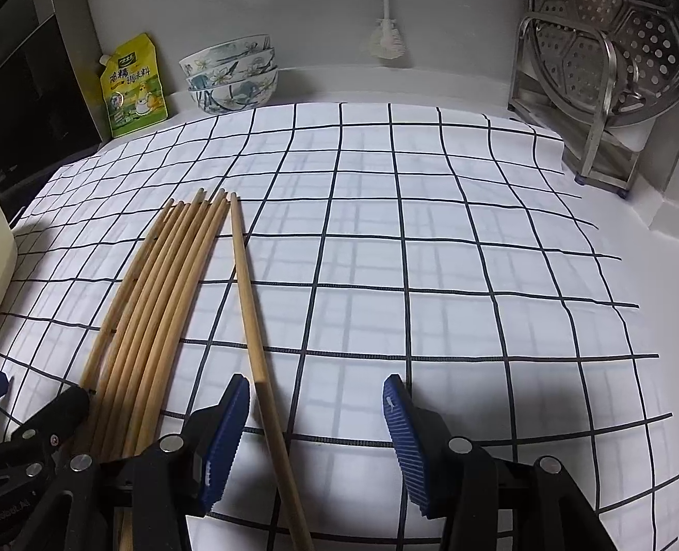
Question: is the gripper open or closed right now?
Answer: it's open

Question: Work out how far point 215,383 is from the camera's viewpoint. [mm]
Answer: About 128 millimeters

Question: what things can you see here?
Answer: wooden sticks, a checked cloth, a stack of bowls, a yellow packet, a white brush, a metal rack and black robot grippers with blue pads.

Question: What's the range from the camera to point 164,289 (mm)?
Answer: About 163 millimeters

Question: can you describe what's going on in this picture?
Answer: a robot gripper is reaching over a white cloth with a black grid pattern, where a bunch of thin wooden sticks lie together and one lies apart from the rest. behind the cloth there's a stack of patterned bowls, a yellow packet and a metal rack. it looks like a kitchen counter.

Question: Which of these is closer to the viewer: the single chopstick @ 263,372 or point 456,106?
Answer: The single chopstick @ 263,372

